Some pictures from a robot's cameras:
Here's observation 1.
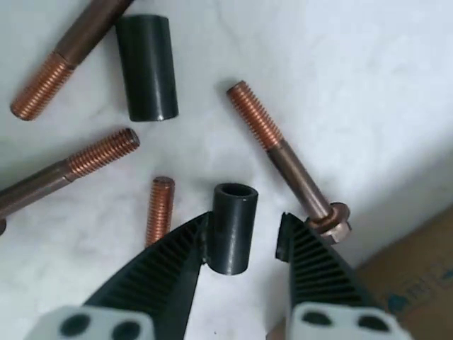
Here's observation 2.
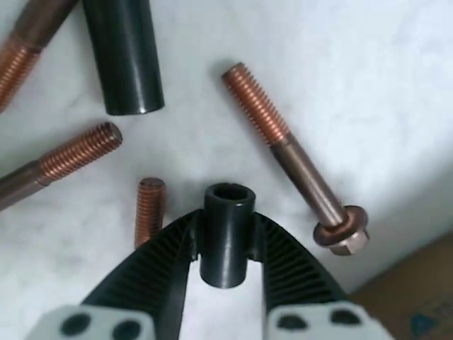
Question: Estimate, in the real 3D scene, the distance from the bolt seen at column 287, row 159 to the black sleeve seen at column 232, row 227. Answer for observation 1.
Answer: 1.3 inches

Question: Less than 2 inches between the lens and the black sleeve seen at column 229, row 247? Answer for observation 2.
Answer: No

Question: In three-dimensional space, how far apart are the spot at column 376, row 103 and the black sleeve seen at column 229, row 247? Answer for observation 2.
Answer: 2.6 inches

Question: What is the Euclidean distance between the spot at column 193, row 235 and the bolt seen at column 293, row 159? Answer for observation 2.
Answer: 1.6 inches

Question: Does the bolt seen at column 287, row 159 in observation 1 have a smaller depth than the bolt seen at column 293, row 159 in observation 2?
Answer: No

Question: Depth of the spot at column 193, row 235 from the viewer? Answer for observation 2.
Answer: 4.2 inches

